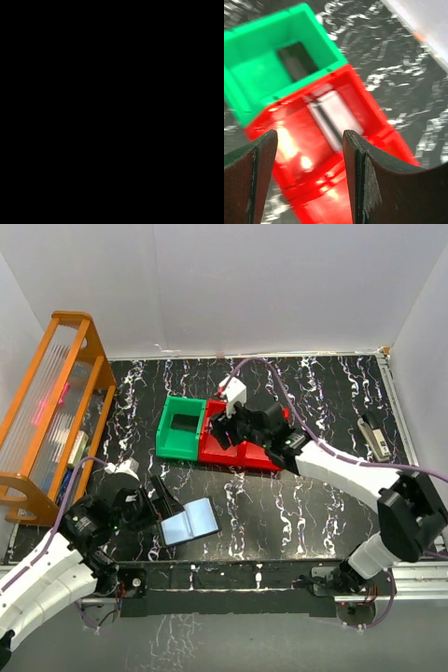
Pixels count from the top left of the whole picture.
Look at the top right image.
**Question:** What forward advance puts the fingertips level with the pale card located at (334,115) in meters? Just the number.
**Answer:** 0.121

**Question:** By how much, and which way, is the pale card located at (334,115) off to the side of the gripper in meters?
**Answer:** 0.035 right

